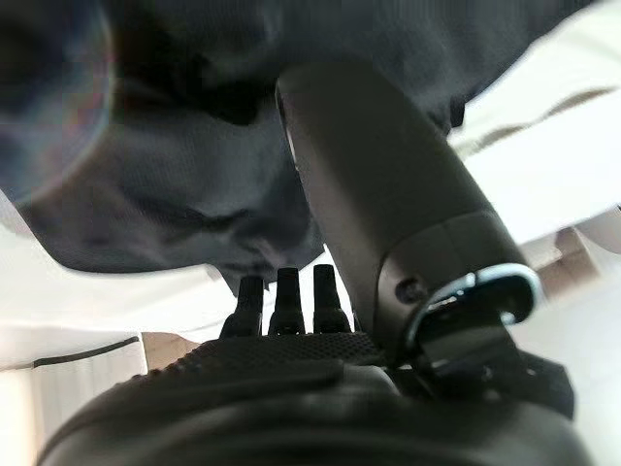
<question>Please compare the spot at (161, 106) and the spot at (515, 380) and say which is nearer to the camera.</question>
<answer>The spot at (515, 380).</answer>
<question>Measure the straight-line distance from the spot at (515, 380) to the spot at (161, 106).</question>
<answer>~153 mm.</answer>
